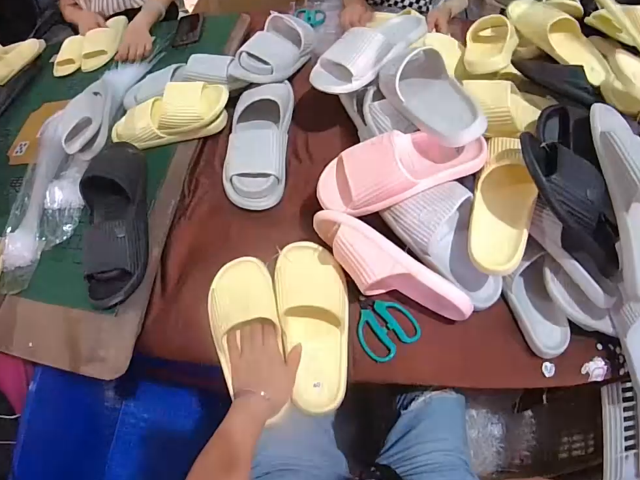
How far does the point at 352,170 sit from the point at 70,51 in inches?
38.59

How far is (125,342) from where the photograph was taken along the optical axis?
55.6 centimetres

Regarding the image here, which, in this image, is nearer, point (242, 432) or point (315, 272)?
point (242, 432)

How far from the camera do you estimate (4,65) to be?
0.90 metres

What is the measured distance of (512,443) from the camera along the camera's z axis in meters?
0.89

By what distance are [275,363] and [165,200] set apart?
36.0cm

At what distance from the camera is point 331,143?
77.0cm

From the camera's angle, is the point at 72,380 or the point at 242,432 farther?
the point at 72,380

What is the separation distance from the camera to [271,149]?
69.5 cm

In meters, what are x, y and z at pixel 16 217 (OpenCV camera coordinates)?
(-0.605, -0.063, 0.641)

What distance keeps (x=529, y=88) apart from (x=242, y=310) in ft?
2.12

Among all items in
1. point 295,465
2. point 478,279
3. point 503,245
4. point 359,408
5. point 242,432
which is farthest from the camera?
point 359,408

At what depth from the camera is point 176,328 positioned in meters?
0.57

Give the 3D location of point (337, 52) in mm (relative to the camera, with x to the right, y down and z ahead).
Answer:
(37, -349, 692)

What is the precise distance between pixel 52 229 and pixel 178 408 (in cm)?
56.2

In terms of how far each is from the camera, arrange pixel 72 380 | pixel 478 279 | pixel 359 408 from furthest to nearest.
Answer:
pixel 359 408, pixel 72 380, pixel 478 279

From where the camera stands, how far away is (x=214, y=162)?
743mm

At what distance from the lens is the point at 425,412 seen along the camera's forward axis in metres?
0.58

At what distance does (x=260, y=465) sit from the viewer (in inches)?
17.78

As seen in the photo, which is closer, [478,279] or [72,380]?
[478,279]

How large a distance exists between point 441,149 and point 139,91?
0.64 meters

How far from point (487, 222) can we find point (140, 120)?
0.65 metres

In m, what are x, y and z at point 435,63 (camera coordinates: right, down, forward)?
(0.200, -0.306, 0.625)
